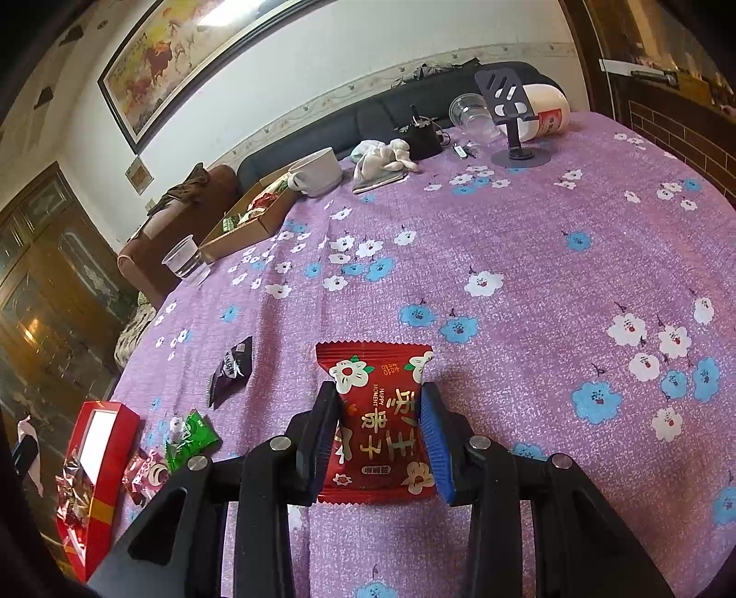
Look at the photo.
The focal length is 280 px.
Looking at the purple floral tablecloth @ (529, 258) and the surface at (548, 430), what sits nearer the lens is the surface at (548, 430).
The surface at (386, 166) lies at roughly 14.2 inches from the camera.
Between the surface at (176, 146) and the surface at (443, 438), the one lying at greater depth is the surface at (176, 146).
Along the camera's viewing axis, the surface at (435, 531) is 3.7 inches out.
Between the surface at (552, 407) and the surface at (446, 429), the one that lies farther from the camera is the surface at (552, 407).
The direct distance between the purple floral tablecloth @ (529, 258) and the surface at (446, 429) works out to 5.8 inches.
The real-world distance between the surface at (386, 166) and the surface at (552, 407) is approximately 14.3 inches.
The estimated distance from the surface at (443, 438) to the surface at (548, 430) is 2.5 inches.
